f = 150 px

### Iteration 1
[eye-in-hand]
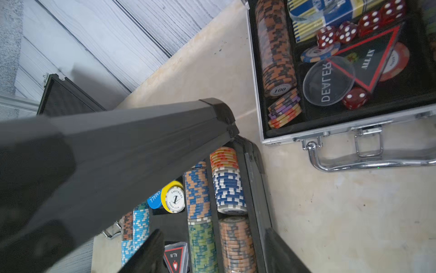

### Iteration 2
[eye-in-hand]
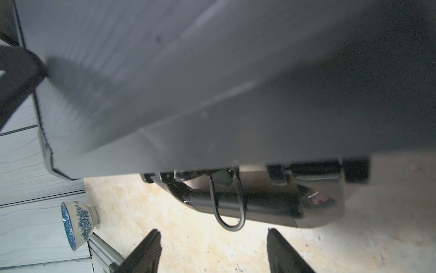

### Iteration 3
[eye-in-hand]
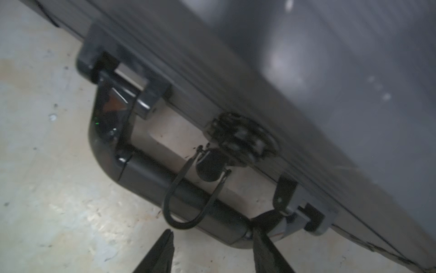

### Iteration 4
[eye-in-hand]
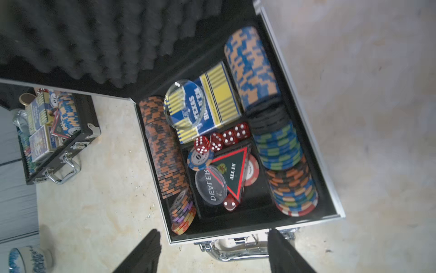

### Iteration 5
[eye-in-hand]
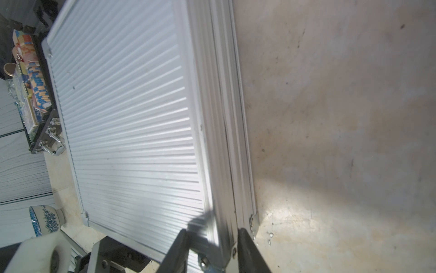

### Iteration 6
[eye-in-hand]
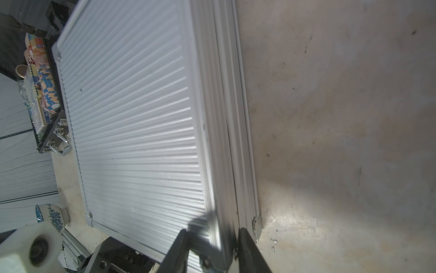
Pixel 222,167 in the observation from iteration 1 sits 7 inches from the camera.
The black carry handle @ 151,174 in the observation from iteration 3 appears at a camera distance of 4 inches.
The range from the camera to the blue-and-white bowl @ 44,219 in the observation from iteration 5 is 17 inches.
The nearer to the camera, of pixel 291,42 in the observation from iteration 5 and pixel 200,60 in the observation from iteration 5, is pixel 200,60 in the observation from iteration 5.
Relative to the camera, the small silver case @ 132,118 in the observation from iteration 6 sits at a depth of 4 inches.
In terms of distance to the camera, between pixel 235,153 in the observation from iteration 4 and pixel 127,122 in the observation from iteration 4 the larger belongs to pixel 127,122 in the observation from iteration 4.
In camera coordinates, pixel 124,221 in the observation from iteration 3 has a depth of 4 inches.
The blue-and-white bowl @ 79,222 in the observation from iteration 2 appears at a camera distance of 14 inches.
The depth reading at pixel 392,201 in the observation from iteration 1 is 6 inches.
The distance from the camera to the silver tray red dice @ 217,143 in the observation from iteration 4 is 7 inches.
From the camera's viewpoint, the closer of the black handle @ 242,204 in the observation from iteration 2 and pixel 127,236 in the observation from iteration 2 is the black handle @ 242,204 in the observation from iteration 2.
